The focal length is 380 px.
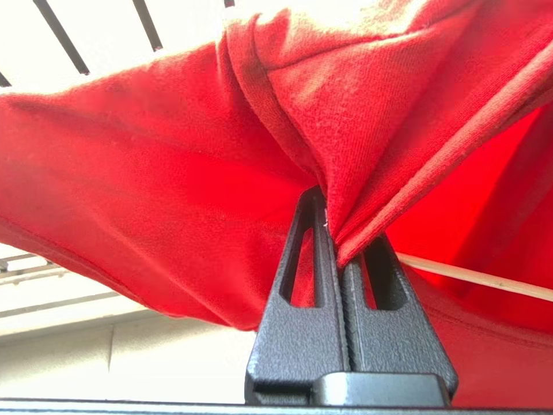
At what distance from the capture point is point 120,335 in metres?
1.335

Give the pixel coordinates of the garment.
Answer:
[159,189]

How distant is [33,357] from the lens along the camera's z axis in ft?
4.399

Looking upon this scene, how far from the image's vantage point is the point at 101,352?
131.2 centimetres

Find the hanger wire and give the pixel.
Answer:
[534,294]

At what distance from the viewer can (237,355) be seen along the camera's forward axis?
124.5 centimetres

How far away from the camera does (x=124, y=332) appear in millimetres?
1338

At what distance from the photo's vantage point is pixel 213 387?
120.0cm
